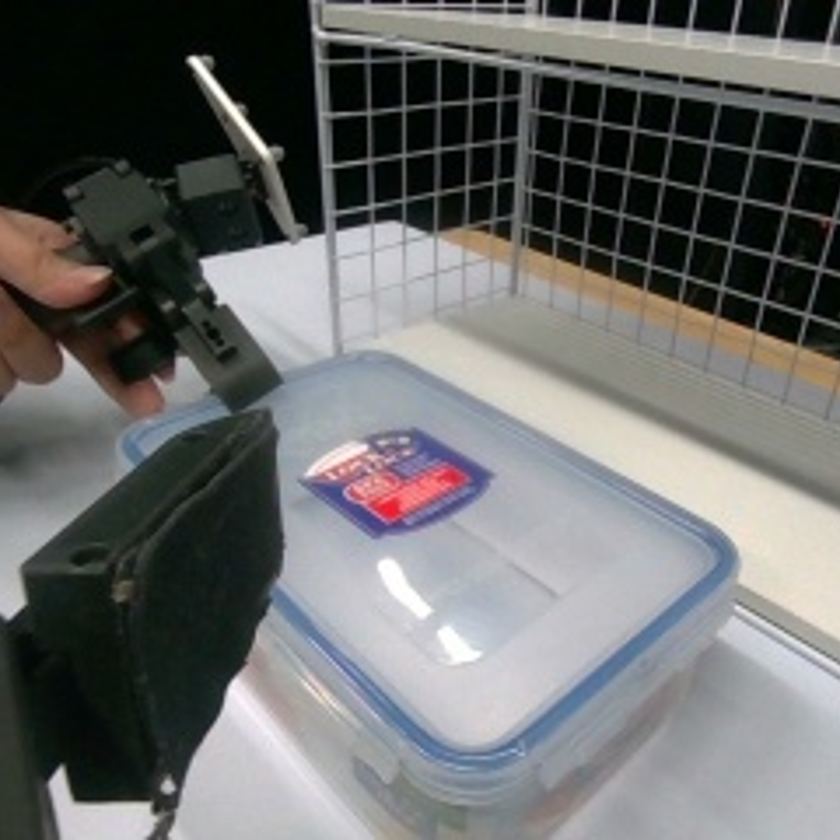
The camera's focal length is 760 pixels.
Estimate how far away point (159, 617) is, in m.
0.07
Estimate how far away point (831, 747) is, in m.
0.25
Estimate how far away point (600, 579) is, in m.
0.22
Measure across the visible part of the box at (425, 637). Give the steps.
Actual span ≈ 13.2 cm
Opposite edges: (341, 794), (535, 433)
Span in the image = √((535 - 341)² + (794 - 433)²) = 410 px
